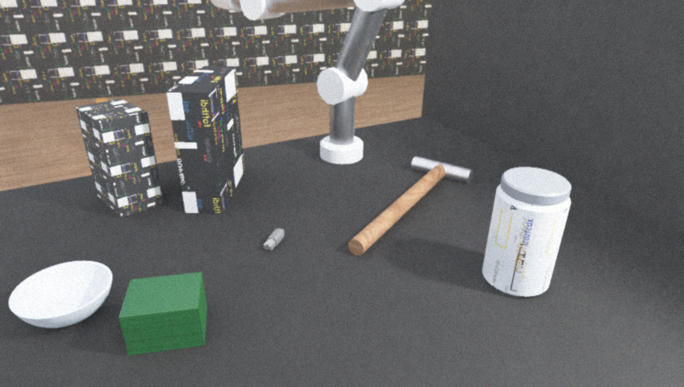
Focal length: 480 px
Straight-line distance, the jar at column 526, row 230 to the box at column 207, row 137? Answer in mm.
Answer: 452 millimeters.
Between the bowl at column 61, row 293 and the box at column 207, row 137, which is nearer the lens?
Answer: The bowl.
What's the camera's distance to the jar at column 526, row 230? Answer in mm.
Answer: 539 millimeters.
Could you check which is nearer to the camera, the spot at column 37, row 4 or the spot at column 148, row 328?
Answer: The spot at column 148, row 328.
